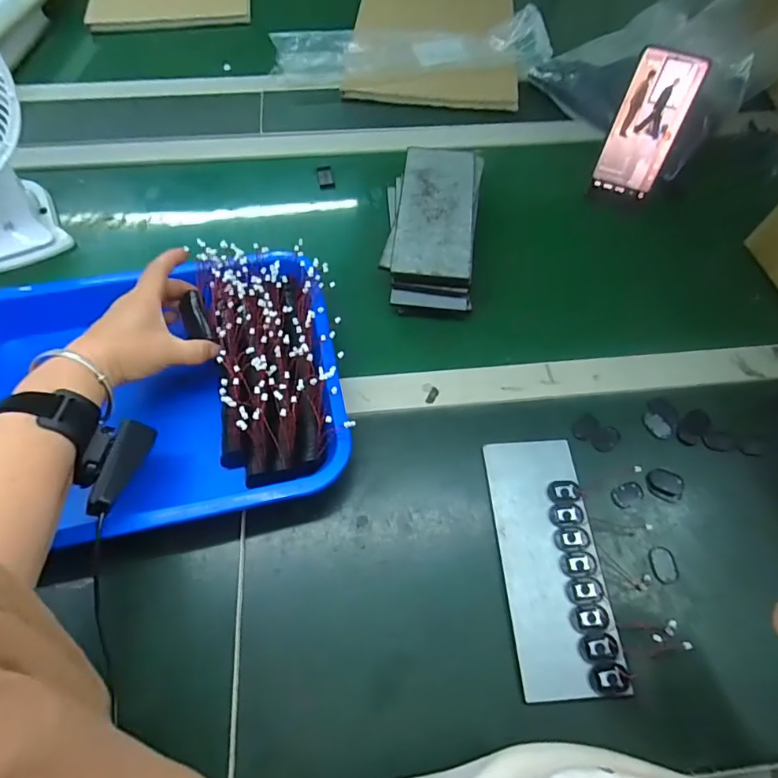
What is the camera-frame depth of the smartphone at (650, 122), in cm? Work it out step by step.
Opposite edges: (679, 53), (618, 194)
Real size across the view ~ 18.2 cm
Apparent size = sqrt((679 - 618)**2 + (194 - 53)**2) = 154 px
Focal length ~ 470 px
Depth = focal length * real size / apparent size = 470 * 18.2 / 154 = 55.5 cm
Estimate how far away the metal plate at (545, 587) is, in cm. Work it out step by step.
Opposite edges: (525, 442), (568, 700)
Real size across the view ~ 21.4 cm
Apparent size = sqrt((568 - 525)**2 + (700 - 442)**2) = 262 px
Depth = focal length * real size / apparent size = 470 * 21.4 / 262 = 38.4 cm
